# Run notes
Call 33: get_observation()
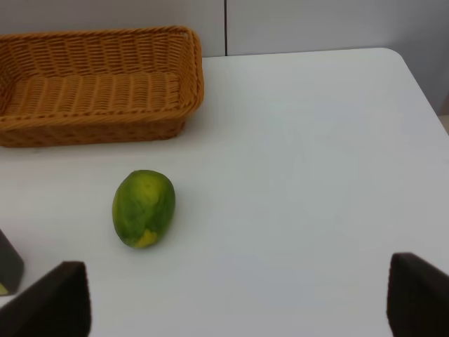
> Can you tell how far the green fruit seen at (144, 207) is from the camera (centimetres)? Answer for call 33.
40.7 cm
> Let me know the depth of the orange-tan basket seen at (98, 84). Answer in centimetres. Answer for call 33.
62.3 cm
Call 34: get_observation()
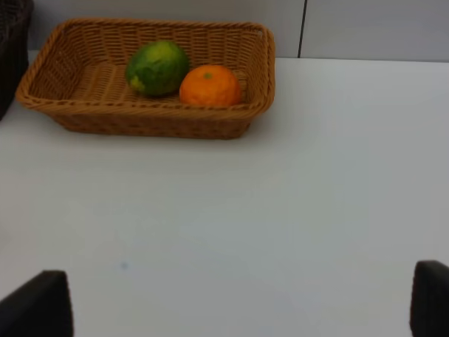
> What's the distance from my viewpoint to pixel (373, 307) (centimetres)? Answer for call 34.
39.8 cm
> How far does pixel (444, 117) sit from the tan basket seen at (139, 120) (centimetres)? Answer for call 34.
39.2 cm
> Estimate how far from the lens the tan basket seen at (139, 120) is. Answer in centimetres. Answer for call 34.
52.5 cm
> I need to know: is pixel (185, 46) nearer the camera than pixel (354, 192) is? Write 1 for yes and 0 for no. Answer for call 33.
0
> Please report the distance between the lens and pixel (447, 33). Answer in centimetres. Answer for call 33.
69.4 cm
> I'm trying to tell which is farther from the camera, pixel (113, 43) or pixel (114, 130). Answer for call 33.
pixel (113, 43)
